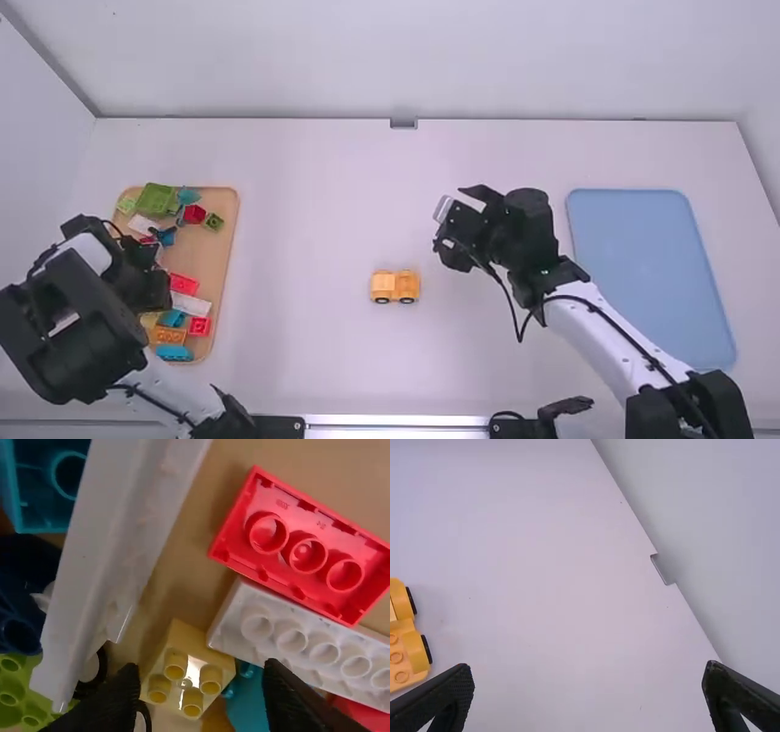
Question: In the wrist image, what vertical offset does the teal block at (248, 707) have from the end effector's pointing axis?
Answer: Down: 0.022 m.

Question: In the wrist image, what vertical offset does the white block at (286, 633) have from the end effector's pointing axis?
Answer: Up: 0.014 m.

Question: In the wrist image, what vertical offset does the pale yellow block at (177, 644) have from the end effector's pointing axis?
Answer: Up: 0.009 m.

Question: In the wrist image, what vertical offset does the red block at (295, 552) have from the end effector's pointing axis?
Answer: Up: 0.046 m.

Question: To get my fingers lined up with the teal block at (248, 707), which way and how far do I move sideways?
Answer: Right: 0.021 m.

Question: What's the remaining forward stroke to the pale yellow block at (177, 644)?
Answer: 0.007 m.

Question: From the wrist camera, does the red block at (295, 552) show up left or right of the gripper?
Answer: Right.

